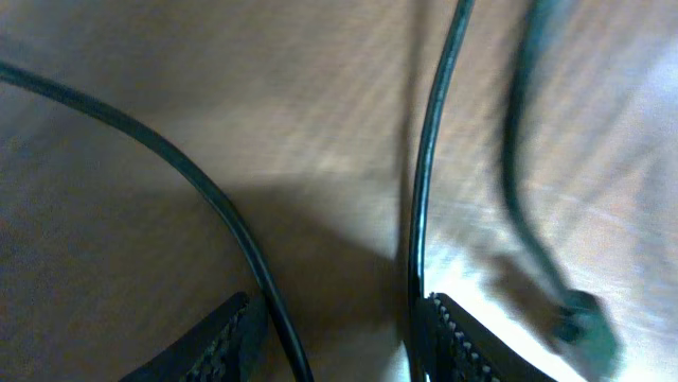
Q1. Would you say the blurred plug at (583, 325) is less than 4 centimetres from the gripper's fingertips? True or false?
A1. False

